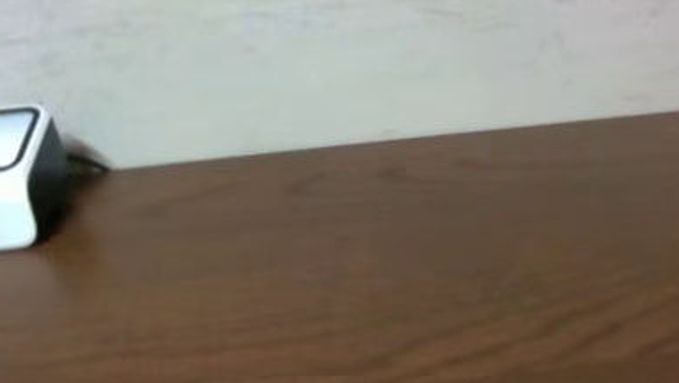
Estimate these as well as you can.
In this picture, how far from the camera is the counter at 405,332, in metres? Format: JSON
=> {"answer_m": 0.351}
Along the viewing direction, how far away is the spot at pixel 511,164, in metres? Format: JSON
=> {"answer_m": 0.551}
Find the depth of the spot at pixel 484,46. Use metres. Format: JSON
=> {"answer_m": 0.593}
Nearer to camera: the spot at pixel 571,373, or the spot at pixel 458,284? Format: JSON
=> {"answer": "spot at pixel 571,373"}
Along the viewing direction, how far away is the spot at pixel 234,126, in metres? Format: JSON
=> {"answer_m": 0.606}
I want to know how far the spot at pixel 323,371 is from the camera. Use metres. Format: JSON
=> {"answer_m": 0.327}
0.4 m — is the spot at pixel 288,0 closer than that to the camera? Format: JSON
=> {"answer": false}
